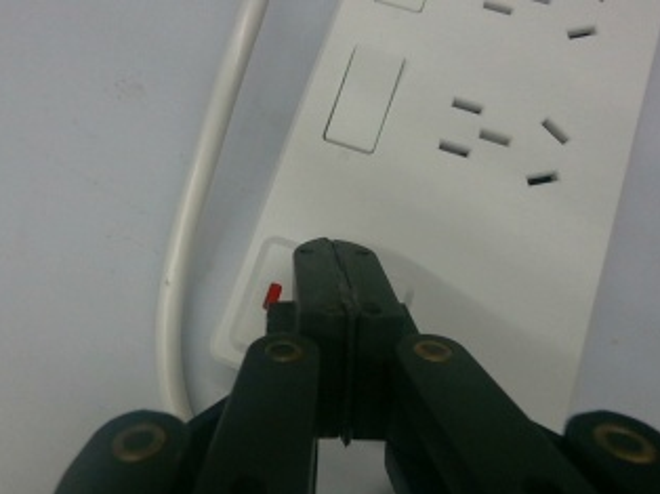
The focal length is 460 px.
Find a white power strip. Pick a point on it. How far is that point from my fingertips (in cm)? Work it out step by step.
Where the fingertips would meet: pixel (325, 287), depth ≈ 11.2 cm
White power strip: pixel (455, 154), depth ≈ 11.5 cm
Ahead = object depth − fingertip depth = 11.5 − 11.2 = 0.3 cm
Right of the fingertips ≈ 3.3 cm
Down from the fingertips ≈ -3.3 cm
Total distance = √(ahead² + right² + down²) = √(0.3² + 3.3² + (-3.3)²) = 4.7 cm
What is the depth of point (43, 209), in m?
0.14
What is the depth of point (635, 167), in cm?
13.7
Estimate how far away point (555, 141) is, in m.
0.12
